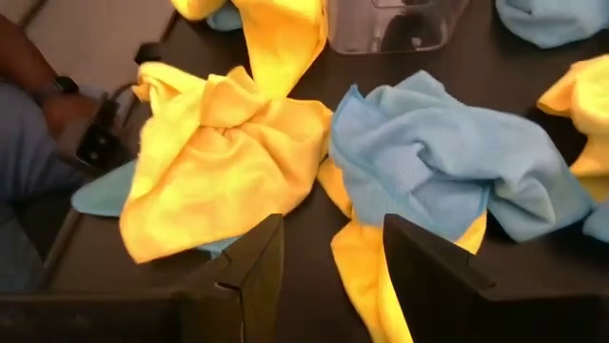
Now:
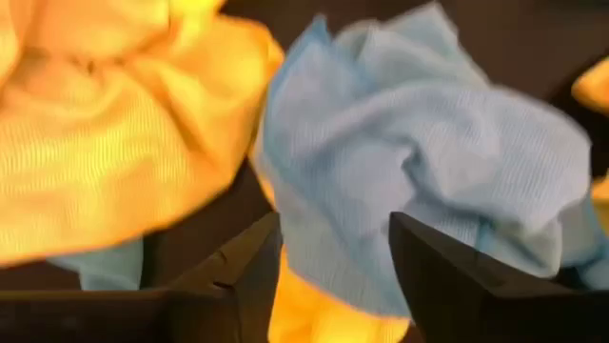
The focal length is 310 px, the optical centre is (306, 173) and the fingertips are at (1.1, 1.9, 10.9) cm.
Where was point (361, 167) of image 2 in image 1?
[391, 159]
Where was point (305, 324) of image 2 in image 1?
[375, 275]
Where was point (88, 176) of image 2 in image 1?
[226, 192]
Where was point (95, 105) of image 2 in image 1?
[228, 151]
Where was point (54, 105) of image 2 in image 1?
[207, 154]
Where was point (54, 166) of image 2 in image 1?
[207, 187]
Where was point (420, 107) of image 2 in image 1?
[421, 121]
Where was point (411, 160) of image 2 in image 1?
[423, 152]
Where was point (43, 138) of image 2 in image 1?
[201, 172]
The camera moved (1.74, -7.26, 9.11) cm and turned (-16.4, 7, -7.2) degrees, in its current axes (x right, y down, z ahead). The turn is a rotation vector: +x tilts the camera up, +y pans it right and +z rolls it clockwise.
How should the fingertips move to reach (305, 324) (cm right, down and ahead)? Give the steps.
Match in image 1: (375, 275)
Lens distortion: small
With the camera's turn undone = (375, 275) rotated by (16.4, -7, 7.2) degrees = (326, 187)
Parallax in y = 187 - 324 = -137 px
Pixels from centre = 187 - 173 = 14 px
Depth = (focal length * move down - pixels from centre * move ahead) / parallax = (310 * (-7.26) - 14 * 9.11) / (-137) = (-2250.6 - 127.54) / (-137) = -2378.14 / (-137) = 17.4 cm
Right of the camera = (x - centre x) * depth / focal length = (305 - 306) * 17.4 / 310 = -0.1 cm
Down from the camera = (y - centre y) * depth / focal length = (324 - 173) * 17.4 / 310 = 8.5 cm
Offset = (right, down, depth) - fingertips = (-0.1, 8.5, 17.4) - (1.1, 1.9, 10.9) = (-1.2, 6.6, 6.5) cm
Would closing now pinch that exact spot? no
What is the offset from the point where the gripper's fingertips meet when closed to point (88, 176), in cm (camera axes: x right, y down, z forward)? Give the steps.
Match in image 1: (226, 192)
Lens distortion: small
With the camera's turn undone = (226, 192) rotated by (16.4, -7, 7.2) degrees = (185, 87)
Parallax in x = 185 - 88 = 97 px
Pixels from centre = 185 - 306 = -121 px
Depth = (focal length * move right - pixels from centre * move ahead) / parallax = (310 * 1.74 - (-121) * 9.11) / 97 = (539.4 - (-1102.31)) / 97 = 1641.71 / 97 = 16.9 cm
Right of the camera = (x - centre x) * depth / focal length = (88 - 306) * 16.9 / 310 = -11.9 cm
Down from the camera = (y - centre y) * depth / focal length = (176 - 173) * 16.9 / 310 = 0.2 cm
Offset = (right, down, depth) - fingertips = (-11.9, 0.2, 16.9) - (1.1, 1.9, 10.9) = (-13.0, -1.7, 6.0) cm
Would closing now pinch that exact spot? no
